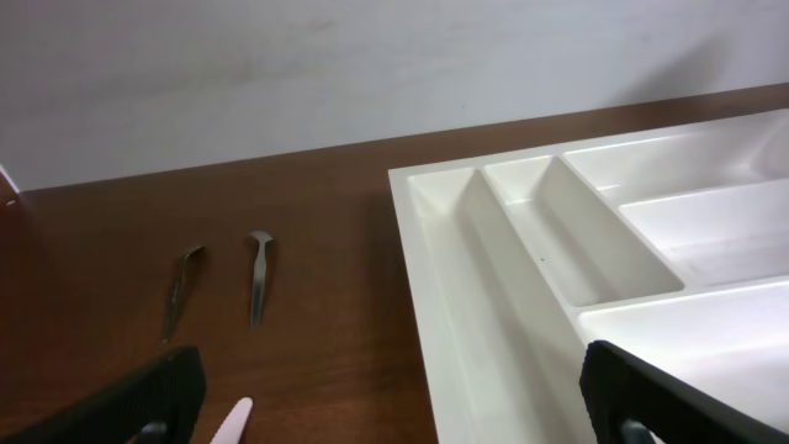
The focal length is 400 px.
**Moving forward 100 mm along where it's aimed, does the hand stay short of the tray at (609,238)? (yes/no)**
yes

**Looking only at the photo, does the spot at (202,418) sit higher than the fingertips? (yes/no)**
No.

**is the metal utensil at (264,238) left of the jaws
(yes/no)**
yes

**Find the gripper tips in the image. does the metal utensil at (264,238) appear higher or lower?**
The metal utensil at (264,238) is higher in the image.

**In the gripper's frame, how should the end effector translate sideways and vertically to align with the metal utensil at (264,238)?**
It's 140 mm left and 130 mm down.

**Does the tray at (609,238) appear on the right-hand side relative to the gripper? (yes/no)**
yes

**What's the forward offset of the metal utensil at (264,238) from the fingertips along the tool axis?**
That'd be 303 mm.

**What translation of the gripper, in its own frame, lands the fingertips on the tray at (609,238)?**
The gripper should go 180 mm right, 87 mm down and 225 mm forward.

